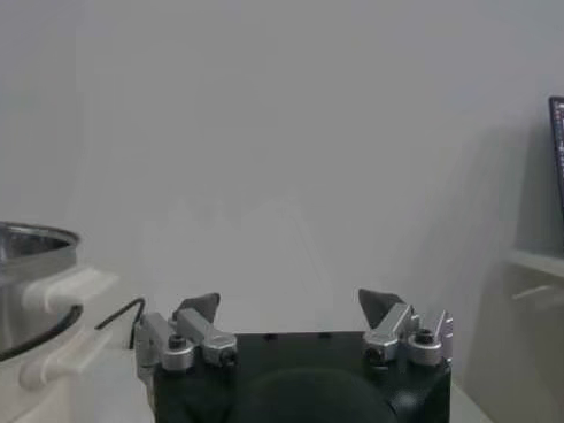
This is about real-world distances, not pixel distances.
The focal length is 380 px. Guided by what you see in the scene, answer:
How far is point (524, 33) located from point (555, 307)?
0.432 m

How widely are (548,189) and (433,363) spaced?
625mm

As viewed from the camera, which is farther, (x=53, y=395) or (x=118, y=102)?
(x=118, y=102)

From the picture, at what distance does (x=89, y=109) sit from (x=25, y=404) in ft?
1.533

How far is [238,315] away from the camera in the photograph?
2.160 ft

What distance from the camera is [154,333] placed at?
0.163m

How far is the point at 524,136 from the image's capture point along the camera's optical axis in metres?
0.627

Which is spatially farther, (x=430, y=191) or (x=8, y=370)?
(x=430, y=191)

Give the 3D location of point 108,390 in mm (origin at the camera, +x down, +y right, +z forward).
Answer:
(228, -221, 480)

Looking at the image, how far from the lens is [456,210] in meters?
0.640

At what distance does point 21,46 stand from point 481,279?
33.63 inches

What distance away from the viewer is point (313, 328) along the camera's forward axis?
2.161 feet

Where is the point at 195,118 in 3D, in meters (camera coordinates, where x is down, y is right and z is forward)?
(-0.152, -0.142, 0.627)

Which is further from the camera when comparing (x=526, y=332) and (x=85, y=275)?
(x=526, y=332)

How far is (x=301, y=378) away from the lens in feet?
0.434

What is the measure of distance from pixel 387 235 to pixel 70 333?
483mm

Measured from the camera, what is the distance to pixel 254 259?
650mm

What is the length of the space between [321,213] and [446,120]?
257 mm

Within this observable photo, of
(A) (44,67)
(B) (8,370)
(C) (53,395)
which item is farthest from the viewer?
(A) (44,67)

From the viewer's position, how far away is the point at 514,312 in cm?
64.9

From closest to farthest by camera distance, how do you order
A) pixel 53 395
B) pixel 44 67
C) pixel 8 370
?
pixel 8 370 → pixel 53 395 → pixel 44 67

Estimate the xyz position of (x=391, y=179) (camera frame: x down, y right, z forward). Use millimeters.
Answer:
(-53, 182, 636)

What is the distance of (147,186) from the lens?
0.637m
